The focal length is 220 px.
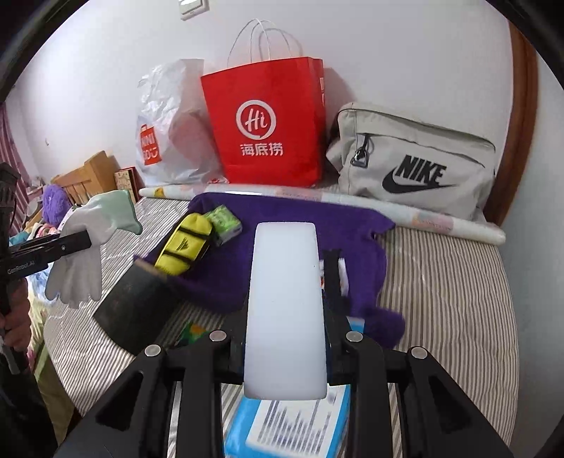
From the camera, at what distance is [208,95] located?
0.355 m

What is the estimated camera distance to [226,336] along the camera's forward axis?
77 mm

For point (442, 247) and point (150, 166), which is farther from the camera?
point (150, 166)

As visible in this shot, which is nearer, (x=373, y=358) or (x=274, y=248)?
(x=373, y=358)

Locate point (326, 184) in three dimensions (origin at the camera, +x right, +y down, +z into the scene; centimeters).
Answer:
(8.7, -12.2, 46.5)

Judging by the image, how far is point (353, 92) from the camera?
37.6 centimetres

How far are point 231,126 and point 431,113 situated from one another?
444 millimetres

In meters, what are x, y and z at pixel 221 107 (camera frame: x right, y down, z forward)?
(-0.134, -0.270, 0.370)

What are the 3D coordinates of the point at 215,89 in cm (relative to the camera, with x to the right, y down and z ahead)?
(-14.3, -30.2, 34.3)

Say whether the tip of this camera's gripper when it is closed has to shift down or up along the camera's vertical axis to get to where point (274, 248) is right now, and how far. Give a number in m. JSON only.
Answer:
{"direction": "up", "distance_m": 0.032}

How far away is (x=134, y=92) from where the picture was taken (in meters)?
0.474

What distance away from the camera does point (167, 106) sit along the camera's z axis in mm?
357

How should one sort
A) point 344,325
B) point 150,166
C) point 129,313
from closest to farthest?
point 344,325, point 129,313, point 150,166

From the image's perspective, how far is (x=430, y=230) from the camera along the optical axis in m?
0.323

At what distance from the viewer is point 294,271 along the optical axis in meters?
0.091

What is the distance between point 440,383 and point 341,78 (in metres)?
0.509

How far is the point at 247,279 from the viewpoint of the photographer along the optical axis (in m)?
0.298

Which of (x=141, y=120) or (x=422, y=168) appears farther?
(x=141, y=120)

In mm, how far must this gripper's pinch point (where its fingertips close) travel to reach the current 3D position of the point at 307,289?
46

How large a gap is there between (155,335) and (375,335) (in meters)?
0.275

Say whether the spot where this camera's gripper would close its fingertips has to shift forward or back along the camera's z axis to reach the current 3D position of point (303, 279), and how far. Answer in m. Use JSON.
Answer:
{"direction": "back", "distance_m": 0.040}

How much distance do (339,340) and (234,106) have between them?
1.422 ft

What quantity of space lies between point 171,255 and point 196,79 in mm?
392

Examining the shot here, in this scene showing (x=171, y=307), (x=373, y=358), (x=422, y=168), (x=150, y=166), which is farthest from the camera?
(x=150, y=166)

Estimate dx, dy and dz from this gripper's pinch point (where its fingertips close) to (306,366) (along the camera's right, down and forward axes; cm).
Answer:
(0.6, 0.9, -6.1)

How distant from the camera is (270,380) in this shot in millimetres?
67

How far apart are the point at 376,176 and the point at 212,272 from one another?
1.038 feet
